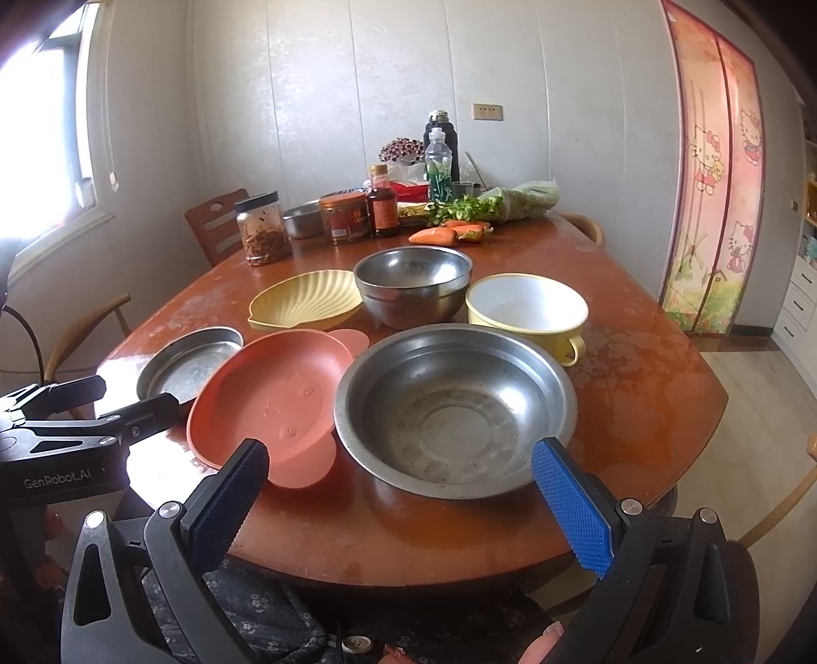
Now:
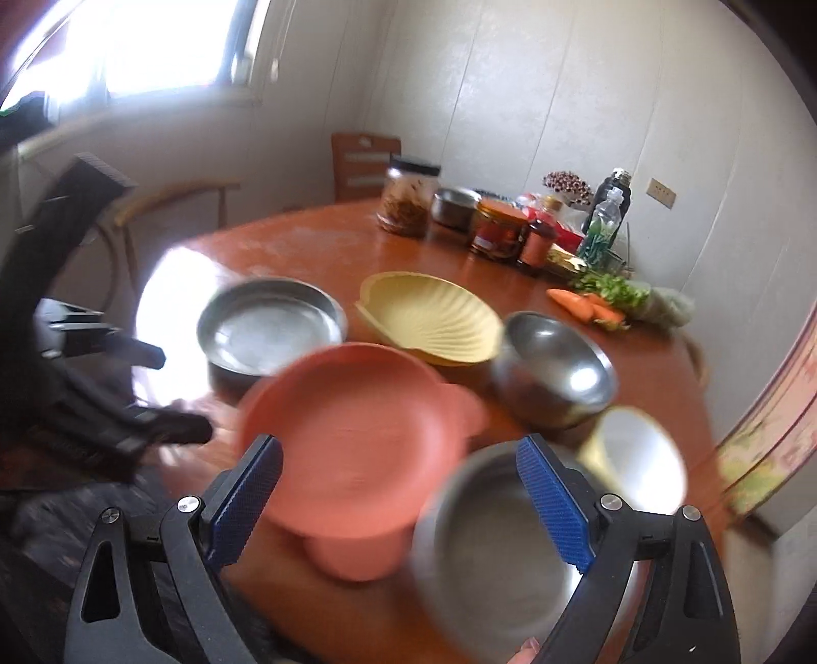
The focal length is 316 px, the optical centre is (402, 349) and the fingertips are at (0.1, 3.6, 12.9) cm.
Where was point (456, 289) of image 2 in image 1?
[322, 273]
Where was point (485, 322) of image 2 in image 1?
[352, 282]
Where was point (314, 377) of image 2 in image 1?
[231, 382]
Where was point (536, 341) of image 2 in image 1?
[391, 271]
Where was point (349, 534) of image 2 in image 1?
[286, 458]
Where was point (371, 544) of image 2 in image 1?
[308, 457]
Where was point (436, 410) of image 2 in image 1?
[330, 354]
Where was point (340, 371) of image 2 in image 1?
[250, 369]
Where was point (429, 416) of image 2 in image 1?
[327, 361]
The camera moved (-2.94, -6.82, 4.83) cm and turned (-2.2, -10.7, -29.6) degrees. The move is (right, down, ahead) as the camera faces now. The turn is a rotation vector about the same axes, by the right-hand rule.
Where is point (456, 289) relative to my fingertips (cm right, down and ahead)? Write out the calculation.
Match in image 1: (322, 273)
Lens distortion: too large to triangulate
Depth by eye ≈ 36.4 cm
Right of the camera = (x - centre x) * depth / focal length = (456 - 402) * 36.4 / 316 = 6.2 cm
Down from the camera = (y - centre y) * depth / focal length = (289 - 349) * 36.4 / 316 = -6.9 cm
From the fingertips = (right, down, depth) - fingertips = (6.2, -6.9, 36.4) - (0.1, 3.6, 12.9) = (6.1, -10.5, 23.5) cm
Would closing now pinch that exact spot? no
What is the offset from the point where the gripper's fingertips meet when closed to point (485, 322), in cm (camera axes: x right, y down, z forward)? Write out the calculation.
Match in image 1: (352, 282)
Lens distortion: small
Corrected for the turn = (352, 282) rotated by (2.2, 10.7, 29.6) degrees = (452, 269)
Shift in y = 269 - 322 = -53 px
Pixels from centre = 269 - 349 = -80 px
Depth = (focal length * move down - pixels from centre * move ahead) / shift = (316 * (-6.82) - (-80) * 4.83) / (-53) = (-2155.12 - (-386.4)) / (-53) = -1768.72 / (-53) = 33.4 cm
Right of the camera ≈ 8.9 cm
Down from the camera ≈ -3.0 cm
From the fingertips = (right, down, depth) - fingertips = (8.9, -3.0, 33.4) - (0.1, 3.6, 12.9) = (8.8, -6.6, 20.5) cm
Would closing now pinch that exact spot? no
